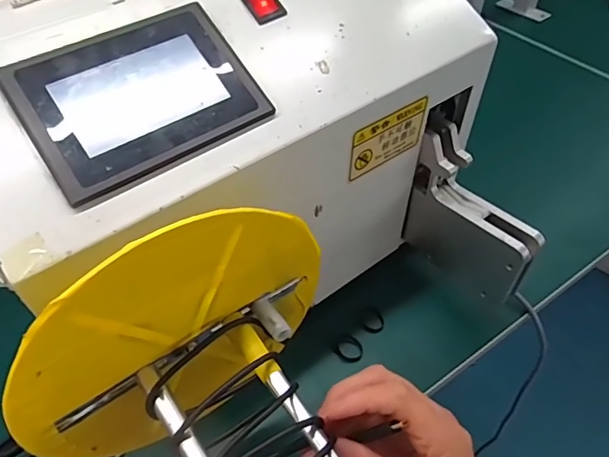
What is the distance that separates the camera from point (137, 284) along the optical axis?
0.235 meters

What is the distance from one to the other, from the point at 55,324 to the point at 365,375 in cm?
16.7

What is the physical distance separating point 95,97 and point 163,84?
41 mm

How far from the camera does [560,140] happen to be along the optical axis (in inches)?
32.33

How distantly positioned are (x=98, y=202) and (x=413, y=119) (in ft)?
0.821

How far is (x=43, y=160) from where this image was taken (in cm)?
26.6

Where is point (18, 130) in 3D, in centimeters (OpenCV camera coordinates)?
(-16.4, -5.6, 26.7)

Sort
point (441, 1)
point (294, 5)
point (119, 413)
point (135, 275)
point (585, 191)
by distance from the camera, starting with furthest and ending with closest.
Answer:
point (585, 191) → point (441, 1) → point (294, 5) → point (119, 413) → point (135, 275)

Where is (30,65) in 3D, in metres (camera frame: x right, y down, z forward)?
(-0.163, -0.097, 0.278)

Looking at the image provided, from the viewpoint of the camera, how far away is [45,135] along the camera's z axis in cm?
26.8

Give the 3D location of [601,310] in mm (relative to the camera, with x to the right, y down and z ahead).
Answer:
(820, 226, 1357)

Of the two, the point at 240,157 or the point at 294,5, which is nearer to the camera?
the point at 240,157

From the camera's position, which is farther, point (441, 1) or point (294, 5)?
point (441, 1)

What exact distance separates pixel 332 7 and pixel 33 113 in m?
0.224

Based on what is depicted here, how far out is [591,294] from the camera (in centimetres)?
136.4

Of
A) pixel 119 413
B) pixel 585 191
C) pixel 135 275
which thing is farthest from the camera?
pixel 585 191

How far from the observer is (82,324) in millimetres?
225

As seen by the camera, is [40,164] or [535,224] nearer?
[40,164]

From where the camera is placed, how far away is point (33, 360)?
0.219m

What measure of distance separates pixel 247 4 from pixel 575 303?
4.509 feet

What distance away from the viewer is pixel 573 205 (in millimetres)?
874

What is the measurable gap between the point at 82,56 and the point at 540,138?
0.787m

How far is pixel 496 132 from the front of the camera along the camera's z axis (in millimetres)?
929
